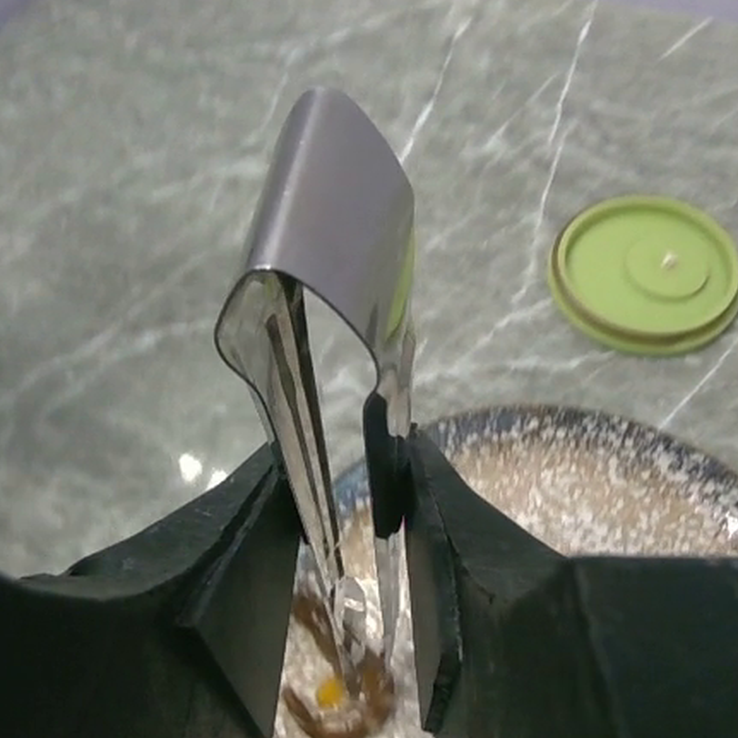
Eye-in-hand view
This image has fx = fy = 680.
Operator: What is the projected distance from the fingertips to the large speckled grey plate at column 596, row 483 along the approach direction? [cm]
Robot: 9.1 centimeters
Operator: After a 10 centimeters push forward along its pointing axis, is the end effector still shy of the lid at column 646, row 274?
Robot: yes
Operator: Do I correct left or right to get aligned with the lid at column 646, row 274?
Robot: right
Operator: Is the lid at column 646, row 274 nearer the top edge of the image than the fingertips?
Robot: yes
